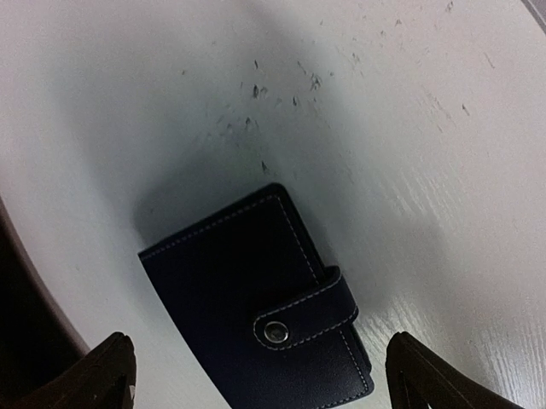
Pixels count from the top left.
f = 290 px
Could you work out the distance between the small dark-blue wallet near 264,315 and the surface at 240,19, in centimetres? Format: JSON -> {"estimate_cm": 12.9}
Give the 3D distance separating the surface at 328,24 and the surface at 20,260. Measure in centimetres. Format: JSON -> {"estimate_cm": 24.0}
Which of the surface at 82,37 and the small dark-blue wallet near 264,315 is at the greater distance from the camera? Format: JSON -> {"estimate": "surface at 82,37"}
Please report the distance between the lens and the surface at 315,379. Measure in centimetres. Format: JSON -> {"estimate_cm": 11.3}
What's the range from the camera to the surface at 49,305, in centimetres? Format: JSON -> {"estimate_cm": 15.8}
